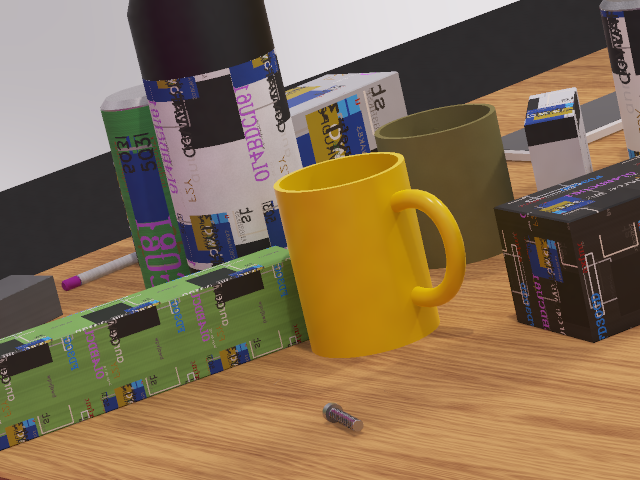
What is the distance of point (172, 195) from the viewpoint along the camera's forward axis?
1303mm

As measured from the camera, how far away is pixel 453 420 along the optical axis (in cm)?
108.2

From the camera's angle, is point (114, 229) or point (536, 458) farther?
point (114, 229)

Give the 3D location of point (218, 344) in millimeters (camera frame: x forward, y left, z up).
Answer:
(1239, 54, -56)

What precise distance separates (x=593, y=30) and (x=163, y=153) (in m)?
5.628

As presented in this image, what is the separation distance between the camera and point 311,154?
1521 mm

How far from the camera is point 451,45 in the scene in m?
7.115

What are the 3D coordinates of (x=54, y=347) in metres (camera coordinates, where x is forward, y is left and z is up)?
(1.199, 0.137, -0.056)

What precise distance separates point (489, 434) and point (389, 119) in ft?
1.795

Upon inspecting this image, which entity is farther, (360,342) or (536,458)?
(360,342)

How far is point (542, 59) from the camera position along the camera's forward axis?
21.536ft

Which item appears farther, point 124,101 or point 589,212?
point 124,101

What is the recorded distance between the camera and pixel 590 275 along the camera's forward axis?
1140 millimetres

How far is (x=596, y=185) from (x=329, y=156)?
0.372 meters

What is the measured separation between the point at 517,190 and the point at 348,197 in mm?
315

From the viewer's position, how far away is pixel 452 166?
52.24 inches

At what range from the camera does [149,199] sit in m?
1.343
